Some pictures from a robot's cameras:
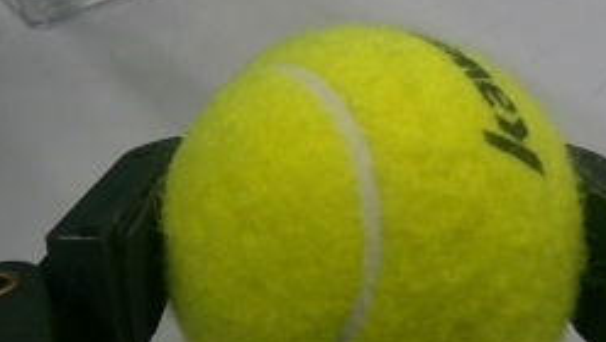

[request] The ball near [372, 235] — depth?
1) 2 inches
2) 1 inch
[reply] 1
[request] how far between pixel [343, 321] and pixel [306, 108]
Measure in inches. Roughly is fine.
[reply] 1 inch
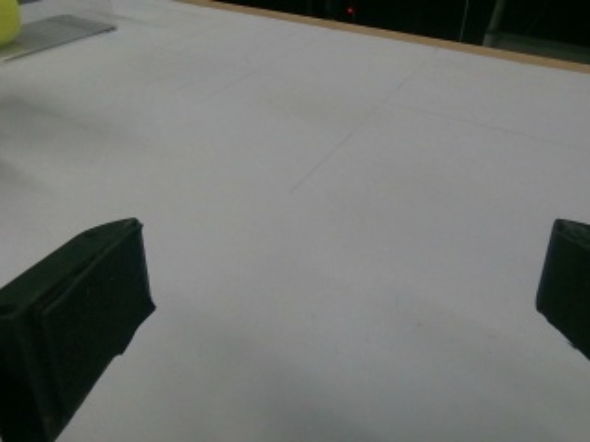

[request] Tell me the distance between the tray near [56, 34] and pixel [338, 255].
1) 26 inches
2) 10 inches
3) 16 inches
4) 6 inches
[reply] 3
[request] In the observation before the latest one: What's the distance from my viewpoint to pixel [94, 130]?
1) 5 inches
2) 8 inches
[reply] 2
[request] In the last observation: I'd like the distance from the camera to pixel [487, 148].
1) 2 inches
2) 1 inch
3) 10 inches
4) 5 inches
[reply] 3
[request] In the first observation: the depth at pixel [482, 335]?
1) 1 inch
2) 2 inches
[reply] 2
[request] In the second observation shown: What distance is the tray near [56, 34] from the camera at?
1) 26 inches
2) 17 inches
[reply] 2
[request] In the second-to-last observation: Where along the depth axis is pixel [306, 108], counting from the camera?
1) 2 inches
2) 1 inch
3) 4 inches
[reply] 1
